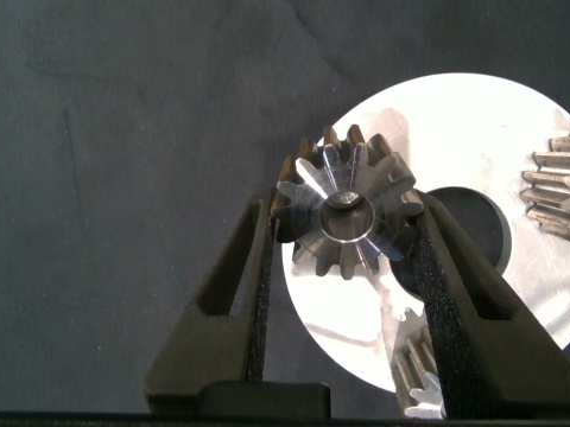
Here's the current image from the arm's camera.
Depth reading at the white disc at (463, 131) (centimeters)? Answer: 14.6
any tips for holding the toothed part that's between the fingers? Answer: Keep a firm, even grip on opposite sides so it doesn't twist or slip on its teeth.
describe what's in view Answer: Two dark gripper fingers are on either side of a small metal gear with a hole through its center. Behind it is a pale round plate with more toothed metal parts on it, partly hidden or cut off by the frame. Everything is over a dark, lightly scratched surface.
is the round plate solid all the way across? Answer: No, it has a large round opening in it.
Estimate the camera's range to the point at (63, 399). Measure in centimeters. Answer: 18.5
